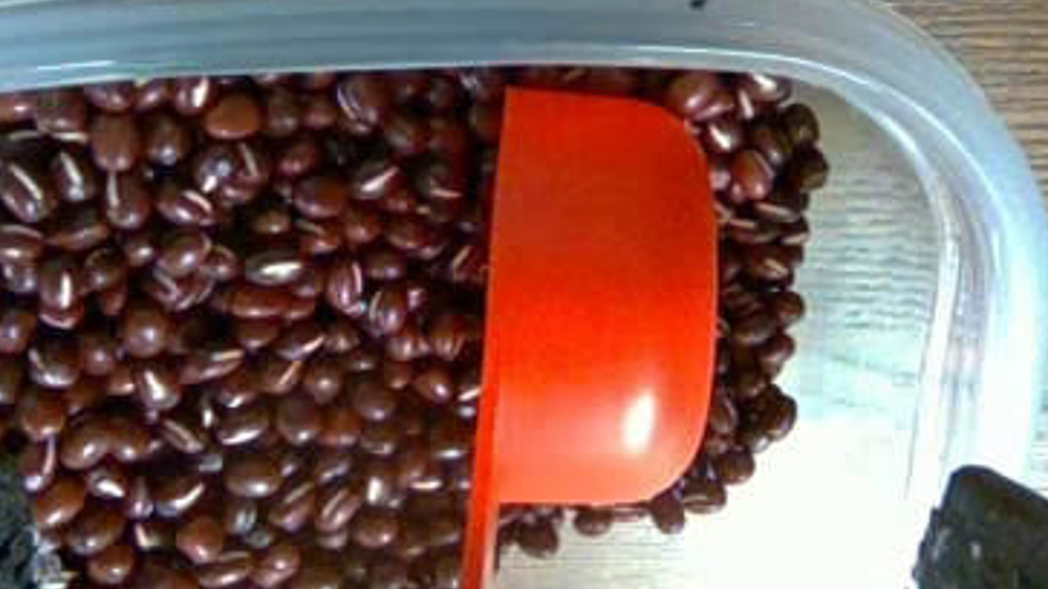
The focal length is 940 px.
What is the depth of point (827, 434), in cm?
20.3
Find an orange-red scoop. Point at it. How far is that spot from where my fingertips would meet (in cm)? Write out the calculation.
Where the fingertips would meet: at (489, 506), depth ≈ 9.5 cm
Orange-red scoop: at (584, 281), depth ≈ 11.3 cm
Ahead = object depth − fingertip depth = 11.3 − 9.5 = 1.8 cm
Right of the fingertips ≈ 1.1 cm
Down from the fingertips ≈ -2.0 cm
Total distance = √(ahead² + right² + down²) = √(1.8² + 1.1² + (-2.0)²) = 2.9 cm
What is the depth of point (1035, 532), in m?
0.078
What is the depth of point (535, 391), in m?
0.113
